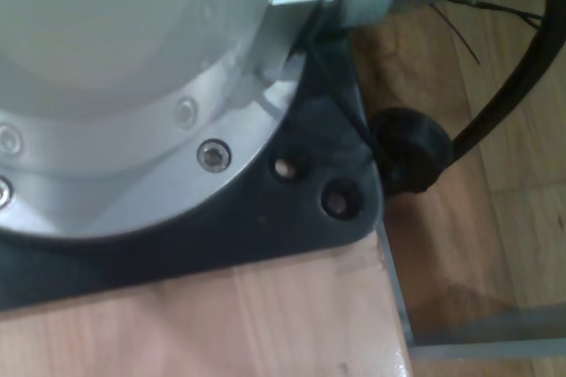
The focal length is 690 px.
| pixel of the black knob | (410, 147) |
